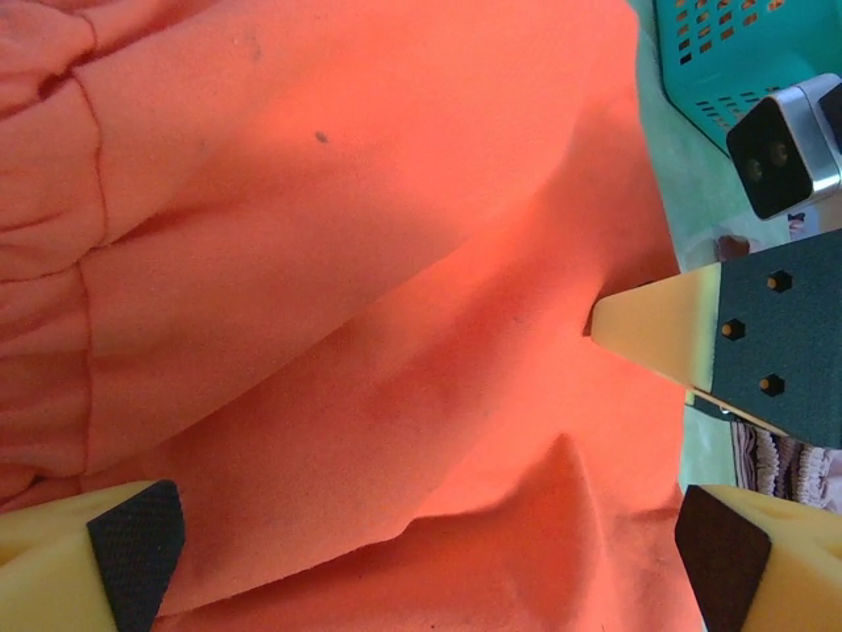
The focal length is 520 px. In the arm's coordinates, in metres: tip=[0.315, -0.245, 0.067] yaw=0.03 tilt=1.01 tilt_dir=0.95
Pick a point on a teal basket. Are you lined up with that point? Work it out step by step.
Teal basket: pixel (729, 52)
Spot straight below the gripper: (318, 467)
Gap right in the image ≈ 0.252 m
Gap up in the image ≈ 0.238 m
Image right, in the arm's axes = (cos(yaw), sin(yaw)) = (cos(0.03), sin(0.03)) = (1.000, 0.030)
Image up, in the arm's axes = (-sin(yaw), cos(yaw)) = (-0.030, 1.000)
Move = gap right × image right + gap up × image up = 0.252 × (1.000, 0.030) + 0.238 × (-0.030, 1.000) = (0.245, 0.246) m
New position = tip + move = (0.315, -0.245) + (0.245, 0.246) = (0.560, 0.001) m
Length of the move = √(0.245² + 0.246²) = 0.347 m
Lined up (within 0.02 m)? 0.347 ≥ 0.02, so no
